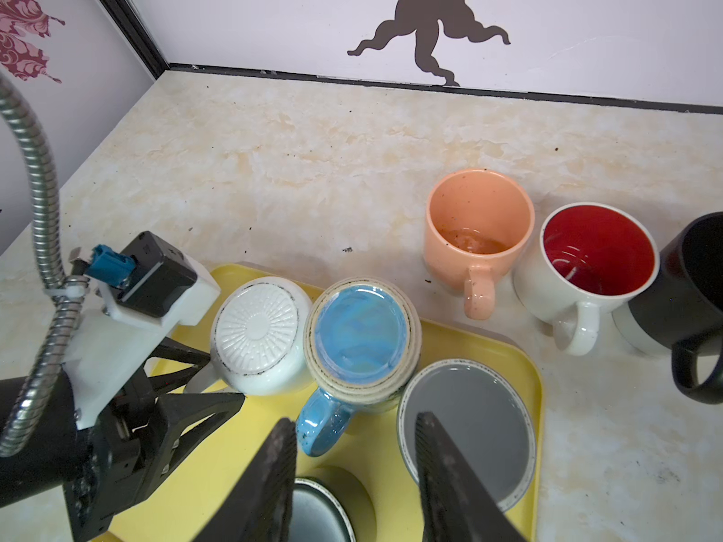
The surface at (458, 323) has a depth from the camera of 32.3 cm.
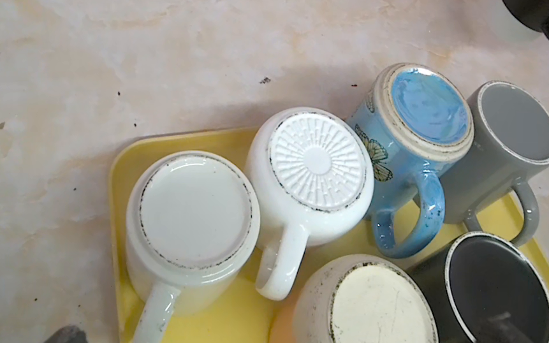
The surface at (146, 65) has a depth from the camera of 40.5 cm.
